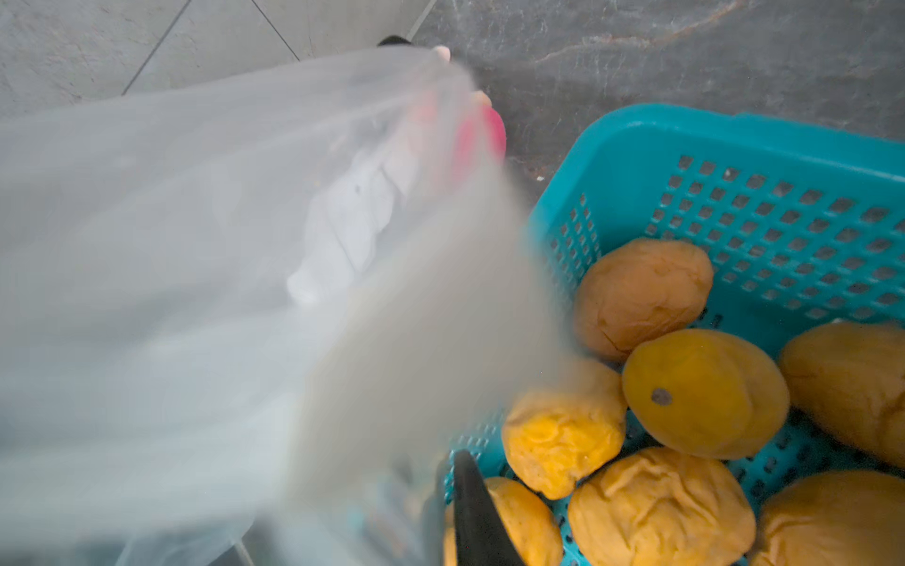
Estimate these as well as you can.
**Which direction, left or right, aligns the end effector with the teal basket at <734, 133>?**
Easy: right.

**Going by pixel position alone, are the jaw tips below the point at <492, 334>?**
Yes.

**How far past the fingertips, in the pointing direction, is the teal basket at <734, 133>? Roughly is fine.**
Roughly 0.11 m ahead of the tips.

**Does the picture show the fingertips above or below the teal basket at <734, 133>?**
In the picture, the fingertips are below the teal basket at <734, 133>.

